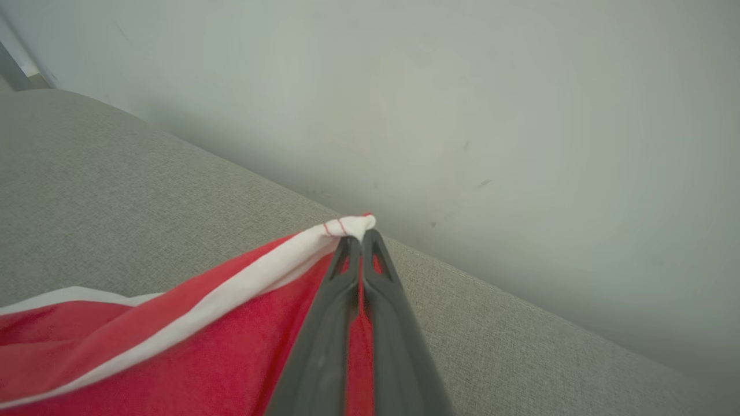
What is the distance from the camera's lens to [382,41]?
0.241 m

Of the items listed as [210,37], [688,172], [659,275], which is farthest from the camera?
[210,37]

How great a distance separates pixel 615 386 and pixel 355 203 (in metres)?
0.322

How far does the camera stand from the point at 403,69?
0.248 metres

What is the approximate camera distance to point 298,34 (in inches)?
10.74

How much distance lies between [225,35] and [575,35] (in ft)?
1.103

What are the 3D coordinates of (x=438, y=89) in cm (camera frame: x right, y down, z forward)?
(6.0, -10.2, 24.6)

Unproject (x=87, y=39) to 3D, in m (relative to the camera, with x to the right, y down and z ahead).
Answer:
(-0.499, -0.297, 0.476)

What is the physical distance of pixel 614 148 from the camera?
0.695 feet

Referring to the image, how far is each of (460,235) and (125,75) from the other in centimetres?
63.1

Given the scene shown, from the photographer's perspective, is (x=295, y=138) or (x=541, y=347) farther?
(x=295, y=138)

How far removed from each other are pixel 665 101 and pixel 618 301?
23.4 cm

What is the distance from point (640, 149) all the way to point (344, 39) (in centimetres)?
25.3

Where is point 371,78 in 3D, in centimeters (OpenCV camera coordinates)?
(0.3, -12.1, 26.9)

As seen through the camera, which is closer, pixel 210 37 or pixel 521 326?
pixel 521 326

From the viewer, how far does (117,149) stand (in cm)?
27.7

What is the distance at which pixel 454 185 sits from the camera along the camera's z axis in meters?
0.309

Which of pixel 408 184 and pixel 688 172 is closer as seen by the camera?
pixel 688 172

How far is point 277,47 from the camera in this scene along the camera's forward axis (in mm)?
294

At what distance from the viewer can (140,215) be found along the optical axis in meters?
0.224

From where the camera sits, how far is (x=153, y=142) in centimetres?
29.4

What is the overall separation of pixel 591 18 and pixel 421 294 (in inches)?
8.39

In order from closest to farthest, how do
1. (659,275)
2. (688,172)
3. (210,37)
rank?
(688,172)
(659,275)
(210,37)
